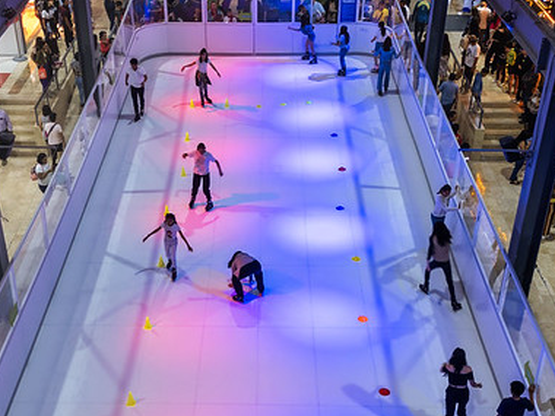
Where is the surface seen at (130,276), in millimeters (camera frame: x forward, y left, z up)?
(12442, 2245, -1049)

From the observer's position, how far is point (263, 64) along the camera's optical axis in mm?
20629

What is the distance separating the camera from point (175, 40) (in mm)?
21040

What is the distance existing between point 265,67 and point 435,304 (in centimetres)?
1014

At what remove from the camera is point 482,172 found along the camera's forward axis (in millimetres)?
16749

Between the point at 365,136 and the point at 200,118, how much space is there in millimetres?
3528

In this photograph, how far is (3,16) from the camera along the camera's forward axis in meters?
12.4

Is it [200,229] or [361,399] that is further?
[200,229]

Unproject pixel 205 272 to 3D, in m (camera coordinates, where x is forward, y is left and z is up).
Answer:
(12.56, 1.11, -0.99)

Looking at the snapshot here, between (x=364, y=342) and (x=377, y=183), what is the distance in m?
4.65

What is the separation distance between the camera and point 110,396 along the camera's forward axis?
33.3 feet

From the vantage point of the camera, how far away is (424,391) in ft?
33.9

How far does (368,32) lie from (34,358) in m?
13.3

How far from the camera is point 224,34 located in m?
21.1

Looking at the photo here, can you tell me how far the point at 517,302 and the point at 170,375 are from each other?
14.5 ft

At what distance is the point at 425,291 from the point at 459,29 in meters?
13.2

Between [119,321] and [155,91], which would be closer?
[119,321]

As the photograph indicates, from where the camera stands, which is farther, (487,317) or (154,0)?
(154,0)

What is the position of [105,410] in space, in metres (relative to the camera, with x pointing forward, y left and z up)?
(9.91, 2.11, -2.49)

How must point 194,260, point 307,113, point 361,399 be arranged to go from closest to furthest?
point 361,399, point 194,260, point 307,113

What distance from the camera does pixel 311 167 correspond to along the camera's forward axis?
1569cm

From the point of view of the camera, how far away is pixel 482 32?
21.4m

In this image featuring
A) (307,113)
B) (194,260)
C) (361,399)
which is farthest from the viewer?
(307,113)
